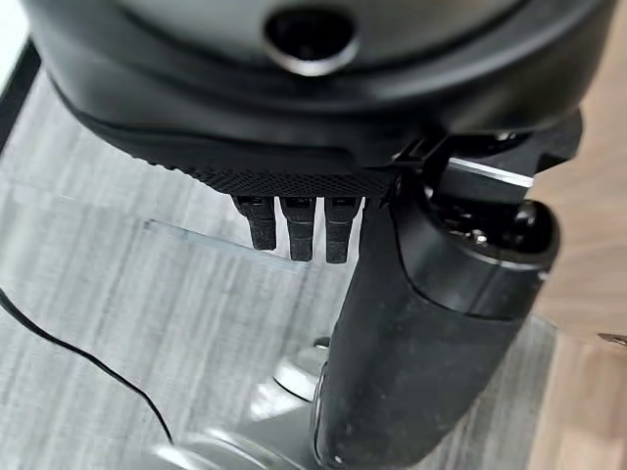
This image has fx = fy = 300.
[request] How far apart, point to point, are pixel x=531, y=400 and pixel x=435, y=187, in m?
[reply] 0.700 metres.
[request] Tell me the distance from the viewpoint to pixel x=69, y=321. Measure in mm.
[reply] 580 millimetres.
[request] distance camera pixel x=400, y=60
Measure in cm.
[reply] 4.4 centimetres.
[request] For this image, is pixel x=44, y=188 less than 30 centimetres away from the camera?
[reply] Nope.
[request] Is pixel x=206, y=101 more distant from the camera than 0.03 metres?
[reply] Yep.
